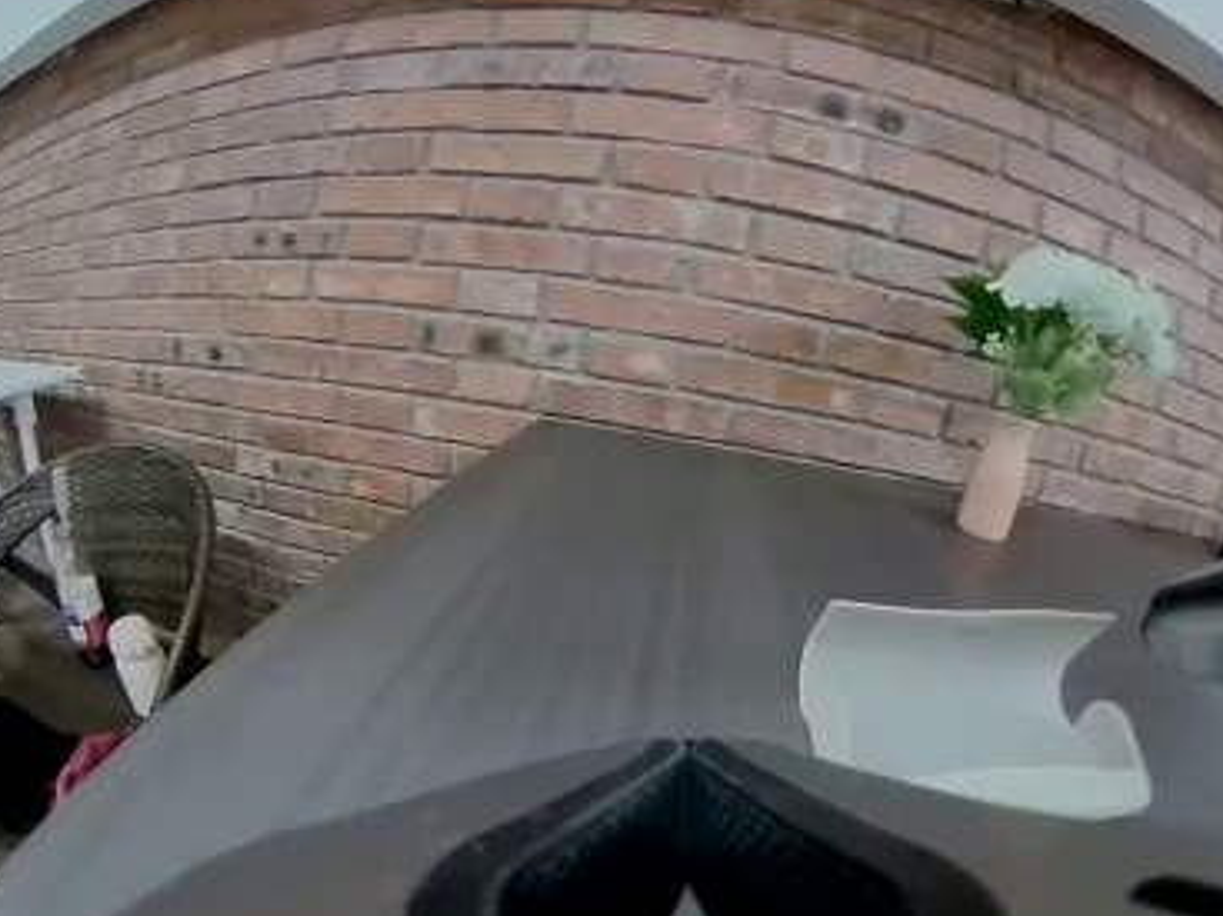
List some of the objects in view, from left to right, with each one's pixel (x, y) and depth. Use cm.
- pink vase: [991, 501]; 47.3 cm
- white flower bouquet: [1054, 324]; 37.1 cm

